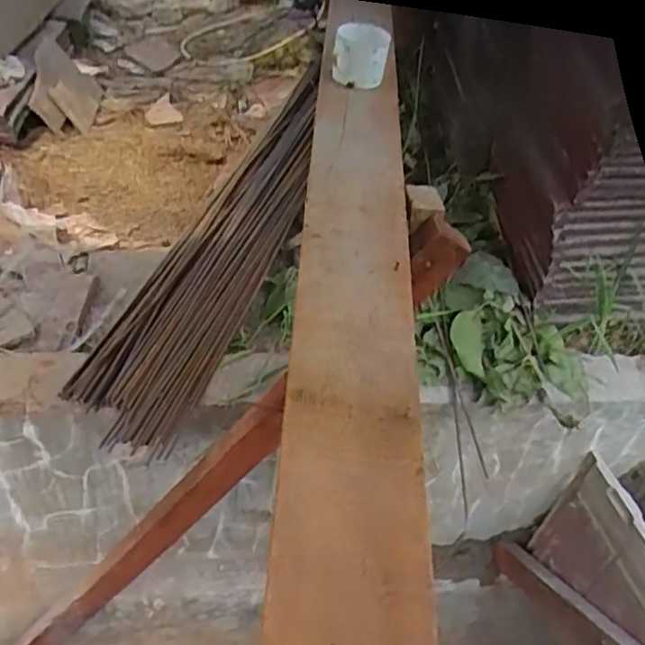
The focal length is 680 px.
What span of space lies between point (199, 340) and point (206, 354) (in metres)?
0.040

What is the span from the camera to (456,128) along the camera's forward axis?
1.644 m

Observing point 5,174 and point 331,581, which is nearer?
point 331,581

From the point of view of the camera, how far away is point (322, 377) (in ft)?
1.970

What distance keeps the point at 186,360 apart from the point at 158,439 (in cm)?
16.5

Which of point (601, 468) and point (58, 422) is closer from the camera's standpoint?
point (58, 422)

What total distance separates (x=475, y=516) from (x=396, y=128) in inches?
33.76

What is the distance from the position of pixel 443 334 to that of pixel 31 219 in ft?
2.957

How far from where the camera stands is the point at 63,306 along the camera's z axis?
126.7cm

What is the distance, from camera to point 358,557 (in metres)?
0.472

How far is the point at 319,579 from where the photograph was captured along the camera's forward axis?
1.497 ft

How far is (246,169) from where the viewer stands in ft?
5.244

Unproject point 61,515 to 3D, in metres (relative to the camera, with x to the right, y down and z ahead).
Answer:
(-0.492, 0.365, 1.279)

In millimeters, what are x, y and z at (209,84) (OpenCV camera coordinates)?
(-328, -690, 1964)

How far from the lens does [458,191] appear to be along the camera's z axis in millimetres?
1580

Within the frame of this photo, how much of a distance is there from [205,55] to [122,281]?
3.051ft

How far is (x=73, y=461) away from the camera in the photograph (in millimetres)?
1147

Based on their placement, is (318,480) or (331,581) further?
(318,480)

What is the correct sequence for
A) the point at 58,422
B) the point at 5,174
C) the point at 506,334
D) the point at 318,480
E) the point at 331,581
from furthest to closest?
the point at 5,174, the point at 506,334, the point at 58,422, the point at 318,480, the point at 331,581

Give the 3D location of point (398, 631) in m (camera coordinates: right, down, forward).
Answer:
(0.050, 0.203, 0.444)

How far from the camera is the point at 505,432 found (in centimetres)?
120.3

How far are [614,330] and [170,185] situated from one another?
0.990m

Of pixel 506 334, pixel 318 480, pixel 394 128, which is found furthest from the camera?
pixel 506 334
